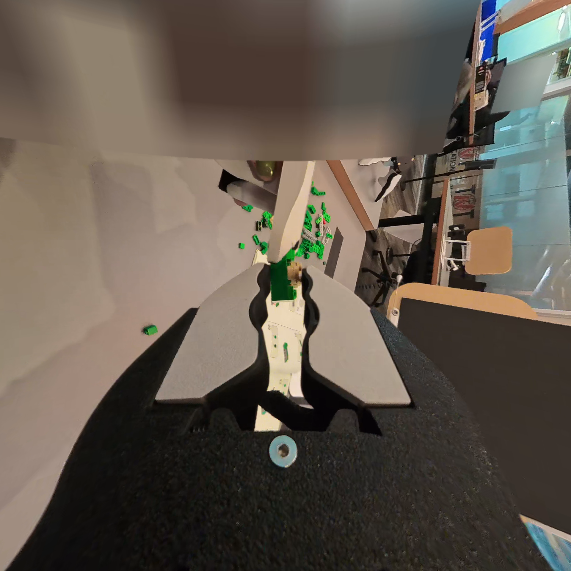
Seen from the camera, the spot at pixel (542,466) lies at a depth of 34 centimetres.
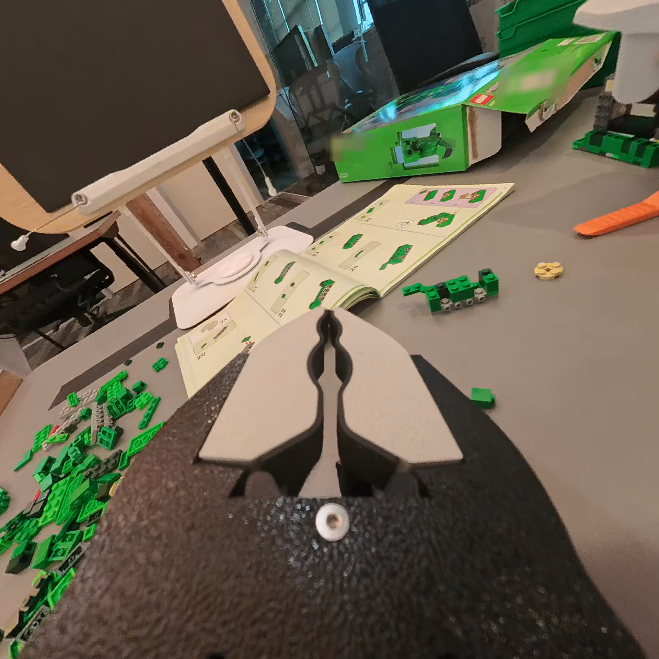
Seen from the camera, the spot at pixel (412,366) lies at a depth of 9 centimetres.
